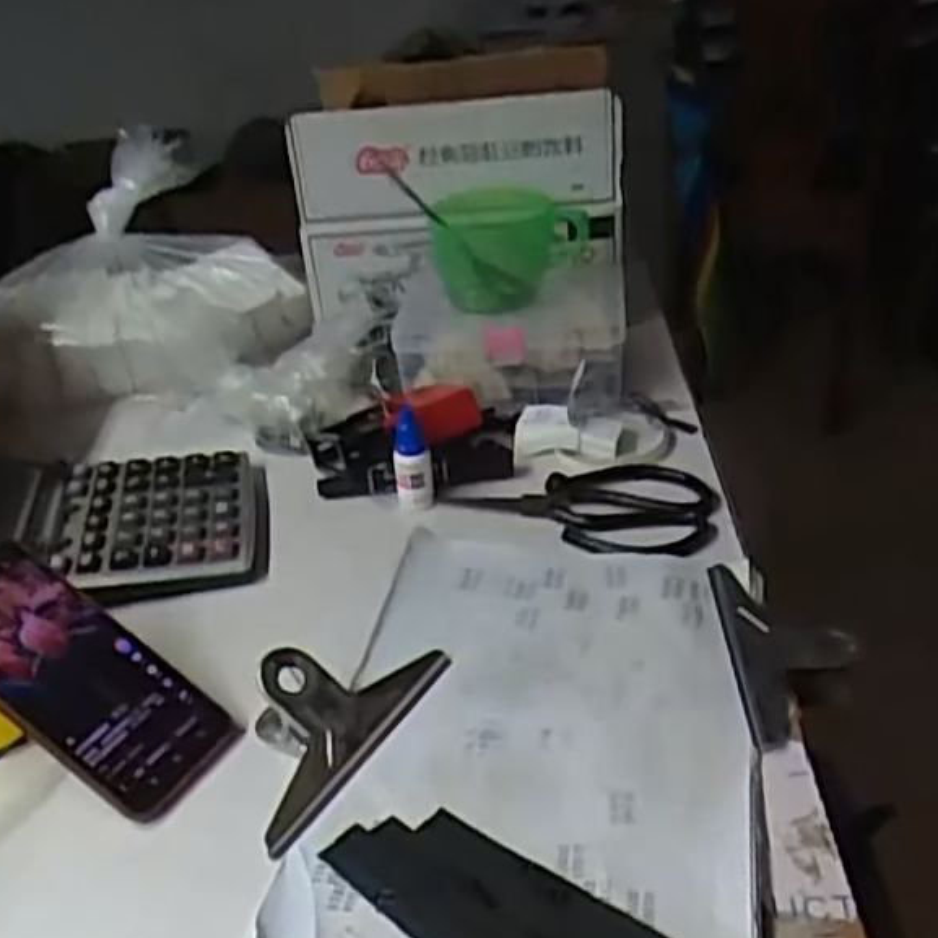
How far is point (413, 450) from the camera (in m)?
0.706
